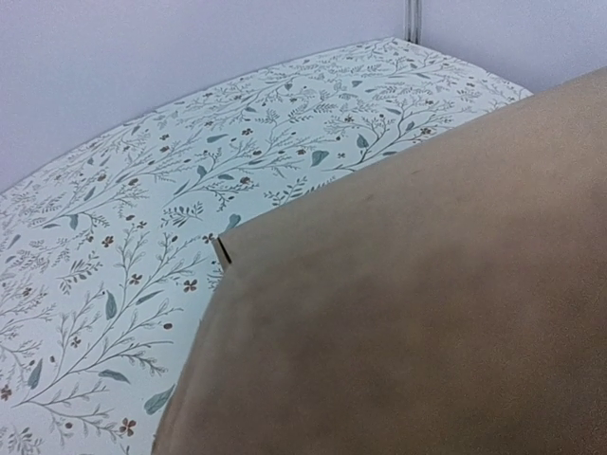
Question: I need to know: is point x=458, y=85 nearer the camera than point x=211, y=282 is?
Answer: Nope

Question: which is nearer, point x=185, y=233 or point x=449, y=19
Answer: point x=185, y=233

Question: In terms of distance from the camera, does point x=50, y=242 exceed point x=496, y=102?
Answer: Nope

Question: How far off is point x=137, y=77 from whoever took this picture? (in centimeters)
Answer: 50.6

